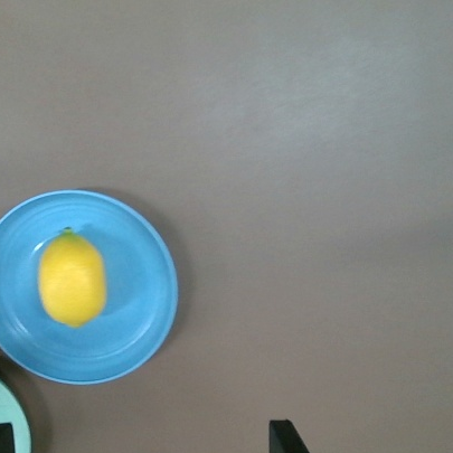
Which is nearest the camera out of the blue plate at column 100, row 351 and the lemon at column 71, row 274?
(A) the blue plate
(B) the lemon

B

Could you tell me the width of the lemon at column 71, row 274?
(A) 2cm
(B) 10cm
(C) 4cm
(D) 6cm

D

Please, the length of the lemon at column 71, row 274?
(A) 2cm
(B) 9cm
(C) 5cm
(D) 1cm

B

